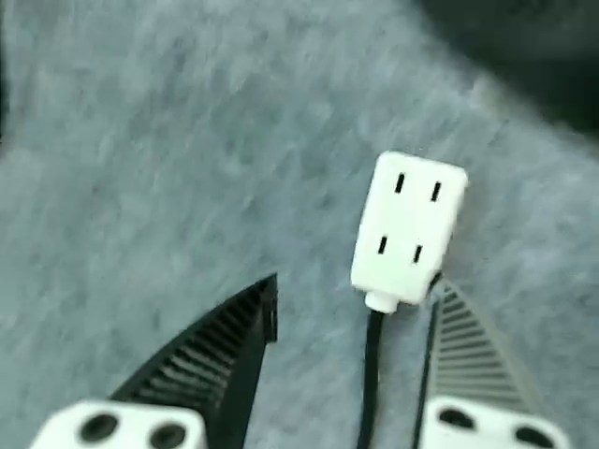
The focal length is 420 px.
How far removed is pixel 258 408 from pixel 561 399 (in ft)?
0.38

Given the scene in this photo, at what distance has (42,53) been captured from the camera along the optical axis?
0.555ft

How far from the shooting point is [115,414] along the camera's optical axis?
0.240 ft

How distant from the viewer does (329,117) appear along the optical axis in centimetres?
15.4

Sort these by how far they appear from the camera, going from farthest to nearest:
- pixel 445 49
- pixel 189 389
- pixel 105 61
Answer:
pixel 105 61 > pixel 445 49 > pixel 189 389

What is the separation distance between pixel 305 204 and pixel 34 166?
116 mm

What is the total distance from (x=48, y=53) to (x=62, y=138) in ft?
0.11

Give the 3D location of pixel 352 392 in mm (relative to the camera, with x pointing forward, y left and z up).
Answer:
(167, -21, -66)

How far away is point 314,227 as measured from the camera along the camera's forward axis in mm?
162

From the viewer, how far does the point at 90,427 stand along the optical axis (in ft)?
0.24

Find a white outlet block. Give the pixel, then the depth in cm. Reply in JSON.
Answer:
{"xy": [411, 229], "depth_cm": 13.9}

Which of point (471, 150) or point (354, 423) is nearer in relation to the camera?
point (471, 150)

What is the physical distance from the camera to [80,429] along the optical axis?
0.231 ft

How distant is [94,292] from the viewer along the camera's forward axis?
181mm

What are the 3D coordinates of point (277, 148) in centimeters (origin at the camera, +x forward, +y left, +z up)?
(15.9, 0.8, 2.9)

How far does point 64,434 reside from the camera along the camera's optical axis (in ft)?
0.23

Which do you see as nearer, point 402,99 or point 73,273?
point 402,99

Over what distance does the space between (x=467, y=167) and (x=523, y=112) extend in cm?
2.5
